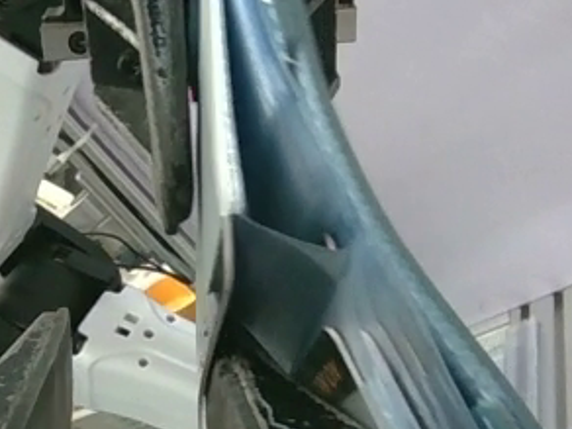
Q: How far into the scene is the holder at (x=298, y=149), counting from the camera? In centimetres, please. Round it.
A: 11 cm.
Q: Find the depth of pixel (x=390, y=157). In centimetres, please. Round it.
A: 71 cm.
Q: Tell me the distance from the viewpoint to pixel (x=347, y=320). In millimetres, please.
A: 111 mm.
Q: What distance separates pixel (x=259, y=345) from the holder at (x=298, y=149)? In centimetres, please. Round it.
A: 3 cm.
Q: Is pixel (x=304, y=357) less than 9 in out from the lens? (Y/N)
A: Y.
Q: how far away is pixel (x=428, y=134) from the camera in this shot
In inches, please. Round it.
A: 27 in.
